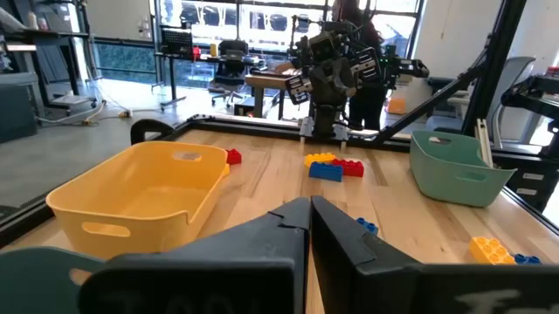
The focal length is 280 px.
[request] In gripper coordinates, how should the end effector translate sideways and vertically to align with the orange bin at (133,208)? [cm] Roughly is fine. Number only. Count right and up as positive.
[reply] [-22, -15]
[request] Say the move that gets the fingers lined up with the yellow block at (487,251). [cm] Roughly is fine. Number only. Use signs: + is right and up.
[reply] [25, -17]
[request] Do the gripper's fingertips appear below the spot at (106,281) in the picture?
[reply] no
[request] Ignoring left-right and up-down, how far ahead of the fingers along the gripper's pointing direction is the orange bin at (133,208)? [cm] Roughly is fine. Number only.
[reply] 26
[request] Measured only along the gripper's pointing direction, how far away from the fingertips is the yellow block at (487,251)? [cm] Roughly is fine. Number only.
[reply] 20
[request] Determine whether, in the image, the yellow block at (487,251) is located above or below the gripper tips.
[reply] below
